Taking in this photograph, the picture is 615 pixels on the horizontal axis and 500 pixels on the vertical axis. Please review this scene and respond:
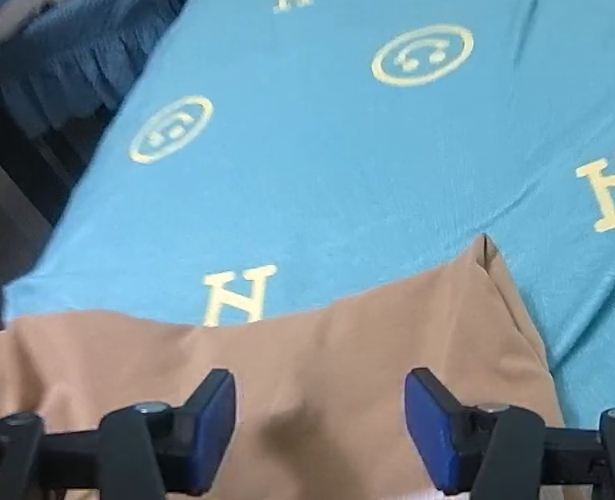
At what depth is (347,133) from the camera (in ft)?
1.193

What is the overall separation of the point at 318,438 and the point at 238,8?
515 millimetres

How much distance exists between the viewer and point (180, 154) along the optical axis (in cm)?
42.7

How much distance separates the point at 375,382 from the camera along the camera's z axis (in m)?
0.204

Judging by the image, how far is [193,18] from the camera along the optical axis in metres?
0.643

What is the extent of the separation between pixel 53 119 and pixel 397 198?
0.961 m

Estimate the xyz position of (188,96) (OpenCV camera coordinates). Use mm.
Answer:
(-102, -131, 490)

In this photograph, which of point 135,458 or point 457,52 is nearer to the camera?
point 135,458

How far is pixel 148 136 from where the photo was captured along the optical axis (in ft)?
1.530

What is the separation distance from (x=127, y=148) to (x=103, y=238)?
11.1cm

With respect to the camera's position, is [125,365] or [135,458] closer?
[135,458]

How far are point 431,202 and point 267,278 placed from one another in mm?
93

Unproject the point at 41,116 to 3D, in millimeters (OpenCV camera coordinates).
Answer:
(-519, -259, 1058)

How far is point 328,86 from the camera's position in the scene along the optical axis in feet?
1.351

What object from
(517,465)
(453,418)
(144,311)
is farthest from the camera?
(144,311)

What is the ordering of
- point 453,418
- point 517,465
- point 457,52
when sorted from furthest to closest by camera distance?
point 457,52
point 453,418
point 517,465

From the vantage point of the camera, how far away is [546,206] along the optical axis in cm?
26.7

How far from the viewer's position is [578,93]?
1.026 feet

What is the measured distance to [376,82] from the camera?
0.392 meters

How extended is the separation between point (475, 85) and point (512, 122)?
4.9 cm

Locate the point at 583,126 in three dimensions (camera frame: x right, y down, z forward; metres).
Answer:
(0.150, -0.067, 0.293)

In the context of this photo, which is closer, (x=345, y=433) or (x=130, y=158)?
(x=345, y=433)

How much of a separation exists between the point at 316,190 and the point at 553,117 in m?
0.142
